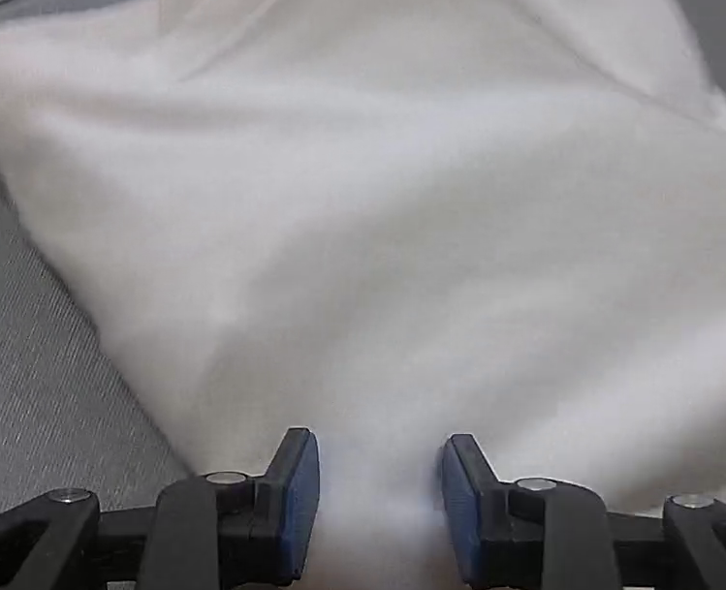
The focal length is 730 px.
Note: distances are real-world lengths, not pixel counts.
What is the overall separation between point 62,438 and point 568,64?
0.18 m

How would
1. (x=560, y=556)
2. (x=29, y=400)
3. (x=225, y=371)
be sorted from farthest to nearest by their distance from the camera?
(x=29, y=400)
(x=225, y=371)
(x=560, y=556)

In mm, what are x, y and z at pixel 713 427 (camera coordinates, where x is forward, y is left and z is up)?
(168, -90, -35)

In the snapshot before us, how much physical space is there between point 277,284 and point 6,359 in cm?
9.1

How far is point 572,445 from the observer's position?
0.16 metres

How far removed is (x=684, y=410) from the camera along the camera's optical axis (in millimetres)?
167

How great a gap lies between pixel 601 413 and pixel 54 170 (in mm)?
149

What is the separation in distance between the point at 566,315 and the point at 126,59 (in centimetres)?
13.8

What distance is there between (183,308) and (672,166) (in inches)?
5.29

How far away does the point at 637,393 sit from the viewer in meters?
0.17

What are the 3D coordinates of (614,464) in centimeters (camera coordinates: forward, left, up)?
(16.0, -5.9, -4.0)

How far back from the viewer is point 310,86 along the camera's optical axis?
191mm

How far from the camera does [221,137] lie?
18.0 cm

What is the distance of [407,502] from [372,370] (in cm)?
3.0

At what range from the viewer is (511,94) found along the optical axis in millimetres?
192

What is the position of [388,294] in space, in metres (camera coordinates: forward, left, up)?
(0.166, -0.006, 0.000)

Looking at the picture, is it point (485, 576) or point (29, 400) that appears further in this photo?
point (29, 400)

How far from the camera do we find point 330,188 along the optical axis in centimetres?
17.1

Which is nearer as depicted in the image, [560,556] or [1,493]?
[560,556]

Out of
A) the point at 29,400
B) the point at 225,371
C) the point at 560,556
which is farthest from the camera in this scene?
the point at 29,400

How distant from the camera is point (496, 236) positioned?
0.17m

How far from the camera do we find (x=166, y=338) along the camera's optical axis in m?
0.16

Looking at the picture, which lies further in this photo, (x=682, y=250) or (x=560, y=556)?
(x=682, y=250)
